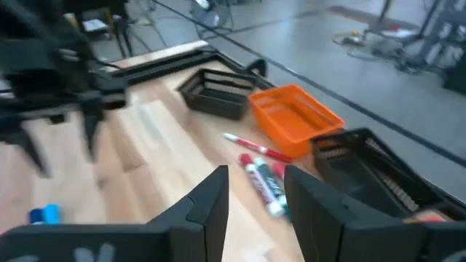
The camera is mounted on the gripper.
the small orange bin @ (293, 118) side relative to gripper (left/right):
right
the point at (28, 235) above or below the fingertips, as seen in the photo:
below
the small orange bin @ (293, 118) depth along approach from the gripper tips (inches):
15
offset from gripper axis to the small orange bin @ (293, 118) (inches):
right by 5 and down by 4
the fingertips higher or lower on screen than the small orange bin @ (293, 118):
lower
